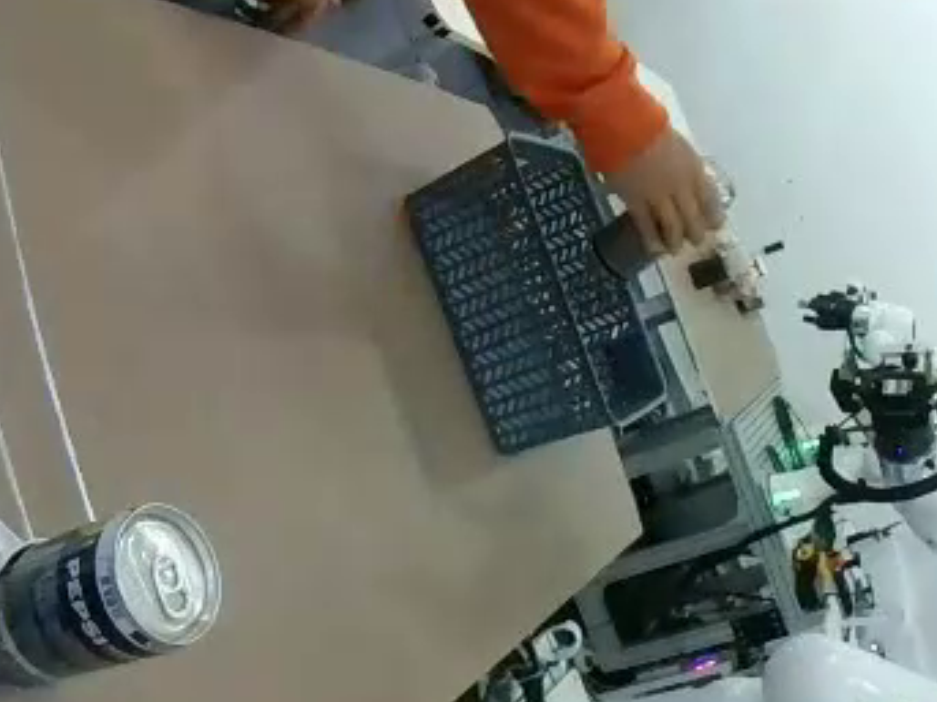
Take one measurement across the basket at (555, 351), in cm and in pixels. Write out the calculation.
True span: about 28.2 cm
Edge pixels: (485, 155), (589, 431)
Span in the image = sqrt((589 - 485)^2 + (431 - 155)^2) = 295 px
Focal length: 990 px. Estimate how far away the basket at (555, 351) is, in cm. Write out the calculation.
Distance = focal length * true span / span in the image = 990 * 28.2 / 295 = 94.6 cm
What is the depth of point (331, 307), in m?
0.78
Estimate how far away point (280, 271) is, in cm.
72.7
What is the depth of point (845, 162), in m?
4.16
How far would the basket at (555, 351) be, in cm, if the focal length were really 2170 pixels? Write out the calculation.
Distance = focal length * true span / span in the image = 2170 * 28.2 / 295 = 207.4 cm
